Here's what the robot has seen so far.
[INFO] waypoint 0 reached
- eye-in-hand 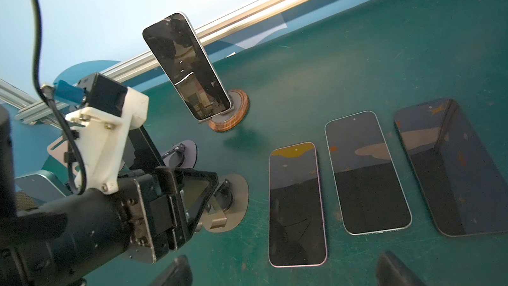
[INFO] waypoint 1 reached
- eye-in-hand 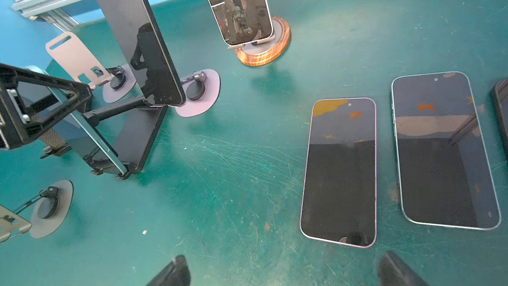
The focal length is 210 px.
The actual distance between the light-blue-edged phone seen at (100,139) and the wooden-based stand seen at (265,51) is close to 241 millimeters.
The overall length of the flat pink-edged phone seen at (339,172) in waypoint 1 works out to 150 millimeters.
